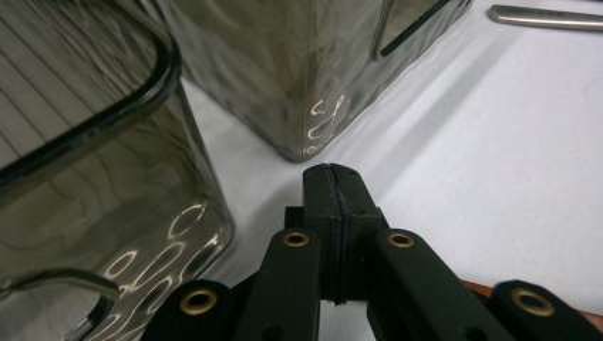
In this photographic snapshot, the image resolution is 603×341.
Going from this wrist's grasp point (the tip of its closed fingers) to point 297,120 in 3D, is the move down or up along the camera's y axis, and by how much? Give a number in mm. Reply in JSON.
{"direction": "up", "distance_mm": 24}

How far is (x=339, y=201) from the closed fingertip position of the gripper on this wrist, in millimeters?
32

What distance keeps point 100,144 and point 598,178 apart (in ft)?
0.57

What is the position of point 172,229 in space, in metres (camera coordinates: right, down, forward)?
(-0.030, 0.014, 0.072)

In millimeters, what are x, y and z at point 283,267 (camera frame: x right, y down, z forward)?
(-4, 19, 61)

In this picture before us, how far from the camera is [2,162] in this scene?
12.0 centimetres

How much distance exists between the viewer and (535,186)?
0.12 meters

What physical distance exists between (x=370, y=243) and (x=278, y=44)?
5.5 centimetres

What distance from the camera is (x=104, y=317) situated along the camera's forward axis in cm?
7.3

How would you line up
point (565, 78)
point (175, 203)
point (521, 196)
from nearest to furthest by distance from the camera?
point (175, 203) < point (521, 196) < point (565, 78)

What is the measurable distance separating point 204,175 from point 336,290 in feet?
0.14

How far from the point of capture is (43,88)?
0.449 ft

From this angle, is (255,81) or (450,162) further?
(450,162)

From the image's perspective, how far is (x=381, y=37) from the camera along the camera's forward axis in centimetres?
9.9

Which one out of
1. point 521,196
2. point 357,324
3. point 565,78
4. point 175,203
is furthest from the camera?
point 565,78

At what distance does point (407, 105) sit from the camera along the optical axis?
0.465ft

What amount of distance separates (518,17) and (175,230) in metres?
0.20

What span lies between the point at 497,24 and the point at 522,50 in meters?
0.02

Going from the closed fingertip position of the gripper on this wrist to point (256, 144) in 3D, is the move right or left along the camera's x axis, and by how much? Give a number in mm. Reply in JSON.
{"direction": "left", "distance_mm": 28}

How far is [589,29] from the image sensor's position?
0.17 metres

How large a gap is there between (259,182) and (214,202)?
0.136 ft

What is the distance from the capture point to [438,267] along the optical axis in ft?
0.20

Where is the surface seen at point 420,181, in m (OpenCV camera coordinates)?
(0.048, 0.004, 0.124)

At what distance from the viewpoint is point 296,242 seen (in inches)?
2.75

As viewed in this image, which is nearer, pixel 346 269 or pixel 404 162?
pixel 346 269

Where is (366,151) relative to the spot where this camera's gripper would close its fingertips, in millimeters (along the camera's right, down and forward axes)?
(18, -16, 16)
